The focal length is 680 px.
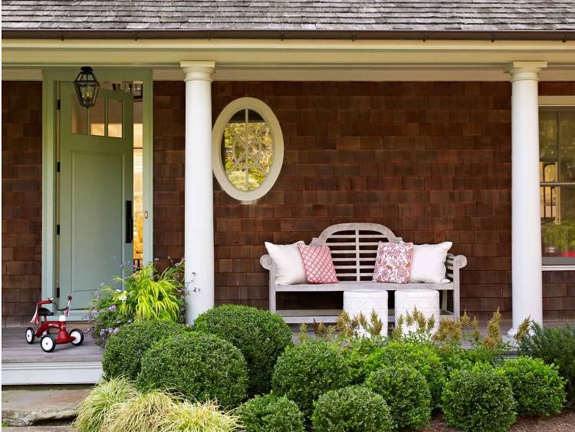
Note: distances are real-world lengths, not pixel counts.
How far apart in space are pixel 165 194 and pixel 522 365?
13.5 ft

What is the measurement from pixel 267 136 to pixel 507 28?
9.14ft

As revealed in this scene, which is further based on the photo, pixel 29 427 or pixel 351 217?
pixel 351 217

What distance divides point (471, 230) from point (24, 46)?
485 cm

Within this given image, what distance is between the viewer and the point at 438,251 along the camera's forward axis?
6945 mm

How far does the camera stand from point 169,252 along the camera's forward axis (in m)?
7.34

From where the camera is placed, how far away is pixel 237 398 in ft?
14.4

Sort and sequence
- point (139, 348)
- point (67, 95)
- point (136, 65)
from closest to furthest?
point (139, 348) < point (136, 65) < point (67, 95)

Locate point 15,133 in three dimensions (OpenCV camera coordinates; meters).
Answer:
(-2.89, -0.87, 7.23)

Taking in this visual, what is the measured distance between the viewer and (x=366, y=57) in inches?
234

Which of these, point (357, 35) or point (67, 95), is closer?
point (357, 35)

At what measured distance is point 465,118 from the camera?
748 cm

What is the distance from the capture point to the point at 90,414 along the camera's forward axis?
4.38 metres

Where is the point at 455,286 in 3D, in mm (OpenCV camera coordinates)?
(1642, 691, 6660)

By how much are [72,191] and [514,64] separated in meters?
4.53

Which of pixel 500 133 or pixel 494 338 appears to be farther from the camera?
pixel 500 133

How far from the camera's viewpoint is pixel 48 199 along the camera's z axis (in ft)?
22.9

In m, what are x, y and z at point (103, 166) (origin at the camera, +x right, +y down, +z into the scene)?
(-1.99, -0.53, 7.35)

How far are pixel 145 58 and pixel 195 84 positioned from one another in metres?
0.48

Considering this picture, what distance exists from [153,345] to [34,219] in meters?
3.30

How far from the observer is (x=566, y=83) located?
750cm

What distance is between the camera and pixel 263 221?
738 centimetres

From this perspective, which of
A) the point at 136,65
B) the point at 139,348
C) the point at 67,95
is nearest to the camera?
the point at 139,348
